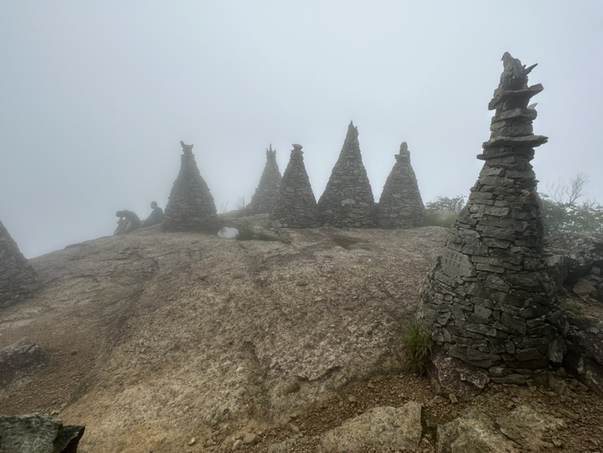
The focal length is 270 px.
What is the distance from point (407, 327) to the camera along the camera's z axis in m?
5.76

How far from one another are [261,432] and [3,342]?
8228 mm

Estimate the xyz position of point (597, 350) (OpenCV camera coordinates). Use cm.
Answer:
(477, 199, 432)

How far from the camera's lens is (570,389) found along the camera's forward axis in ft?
13.9

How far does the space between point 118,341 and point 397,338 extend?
278 inches

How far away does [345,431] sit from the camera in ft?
13.7

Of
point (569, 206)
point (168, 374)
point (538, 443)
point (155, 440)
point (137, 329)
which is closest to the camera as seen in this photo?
point (538, 443)

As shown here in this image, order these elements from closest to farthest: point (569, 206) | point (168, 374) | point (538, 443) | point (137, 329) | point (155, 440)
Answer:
point (538, 443) → point (155, 440) → point (168, 374) → point (137, 329) → point (569, 206)

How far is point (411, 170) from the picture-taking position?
13.4 metres

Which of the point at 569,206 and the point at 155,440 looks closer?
the point at 155,440

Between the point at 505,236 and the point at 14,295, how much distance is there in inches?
581

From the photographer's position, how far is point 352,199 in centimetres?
1324

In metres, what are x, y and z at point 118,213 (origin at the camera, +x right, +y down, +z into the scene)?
(-13.46, -0.96, 19.69)

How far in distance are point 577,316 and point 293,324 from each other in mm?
5471

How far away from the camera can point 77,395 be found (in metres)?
5.70

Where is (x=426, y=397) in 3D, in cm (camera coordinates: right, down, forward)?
(215, 295, 461)

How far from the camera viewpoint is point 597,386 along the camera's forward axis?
414 centimetres

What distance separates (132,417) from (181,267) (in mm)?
5924

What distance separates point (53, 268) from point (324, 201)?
41.2 feet

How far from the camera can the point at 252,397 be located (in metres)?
4.97

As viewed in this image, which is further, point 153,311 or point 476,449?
point 153,311

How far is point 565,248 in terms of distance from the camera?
6656 millimetres

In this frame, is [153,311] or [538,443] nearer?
[538,443]
